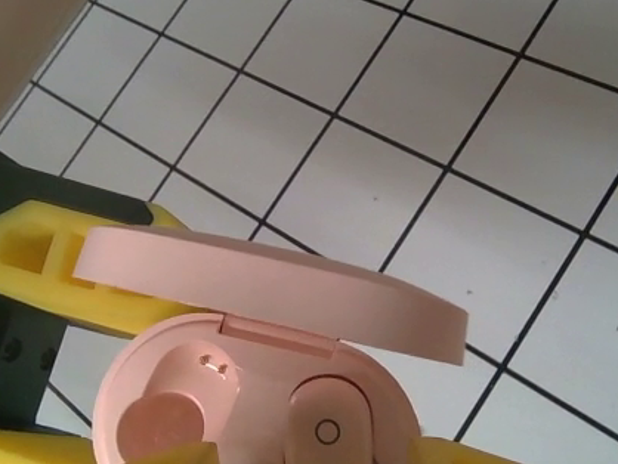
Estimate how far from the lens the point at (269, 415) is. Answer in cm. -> 9.9 centimeters or so.
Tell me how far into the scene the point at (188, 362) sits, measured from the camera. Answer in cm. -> 10.5 centimeters, roughly.
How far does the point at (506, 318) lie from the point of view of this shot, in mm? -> 370 millimeters.
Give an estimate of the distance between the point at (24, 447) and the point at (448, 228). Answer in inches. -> roughly 13.0 inches
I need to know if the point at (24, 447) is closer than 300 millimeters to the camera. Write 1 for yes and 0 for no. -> 1
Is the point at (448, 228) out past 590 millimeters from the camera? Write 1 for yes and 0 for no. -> 0
